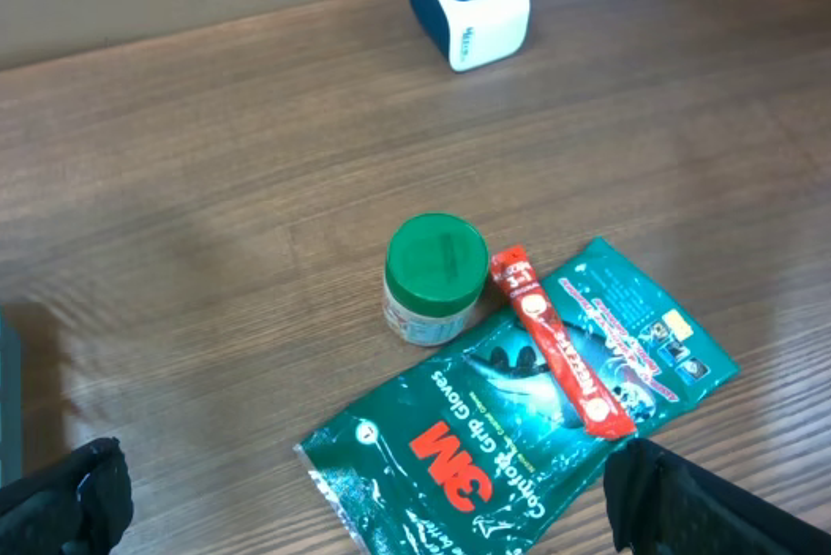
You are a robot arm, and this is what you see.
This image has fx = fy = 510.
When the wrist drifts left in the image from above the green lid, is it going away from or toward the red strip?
Away from
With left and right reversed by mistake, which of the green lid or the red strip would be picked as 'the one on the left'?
The red strip
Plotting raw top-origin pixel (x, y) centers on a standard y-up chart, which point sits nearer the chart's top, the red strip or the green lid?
The red strip
